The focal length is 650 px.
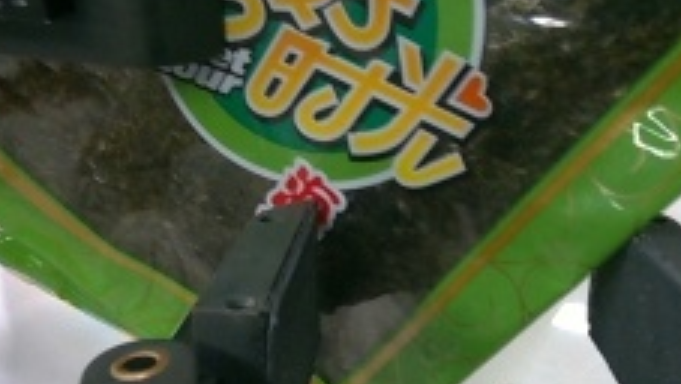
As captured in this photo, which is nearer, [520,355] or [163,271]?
[163,271]

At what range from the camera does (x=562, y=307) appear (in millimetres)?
198

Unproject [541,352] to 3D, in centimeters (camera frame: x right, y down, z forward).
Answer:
(6.1, 4.9, 19.1)

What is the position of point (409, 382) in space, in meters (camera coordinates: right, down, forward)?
(0.013, 0.034, 0.115)

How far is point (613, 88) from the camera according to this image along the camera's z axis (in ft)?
0.281

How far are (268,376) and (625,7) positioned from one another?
63 mm

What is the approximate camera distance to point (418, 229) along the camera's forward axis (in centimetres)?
10.3

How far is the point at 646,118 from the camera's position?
8.6cm

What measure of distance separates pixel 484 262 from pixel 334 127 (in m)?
0.032

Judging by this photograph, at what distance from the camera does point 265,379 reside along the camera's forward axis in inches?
2.67

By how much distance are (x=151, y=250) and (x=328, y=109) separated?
0.049 m

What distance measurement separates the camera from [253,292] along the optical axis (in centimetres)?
7.2

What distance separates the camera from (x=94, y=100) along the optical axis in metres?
0.119

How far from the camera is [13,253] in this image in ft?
0.452

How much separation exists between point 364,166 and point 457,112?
0.057 ft

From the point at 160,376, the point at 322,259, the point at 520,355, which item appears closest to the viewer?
the point at 160,376

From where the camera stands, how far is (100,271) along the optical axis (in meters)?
0.133

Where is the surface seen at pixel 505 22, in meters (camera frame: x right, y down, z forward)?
(0.022, -0.023, 0.087)

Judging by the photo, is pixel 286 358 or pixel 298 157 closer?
pixel 286 358

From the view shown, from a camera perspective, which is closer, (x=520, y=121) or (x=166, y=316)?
(x=520, y=121)

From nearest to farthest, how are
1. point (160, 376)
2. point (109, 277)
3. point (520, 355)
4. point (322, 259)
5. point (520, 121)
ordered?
point (160, 376) < point (520, 121) < point (322, 259) < point (109, 277) < point (520, 355)
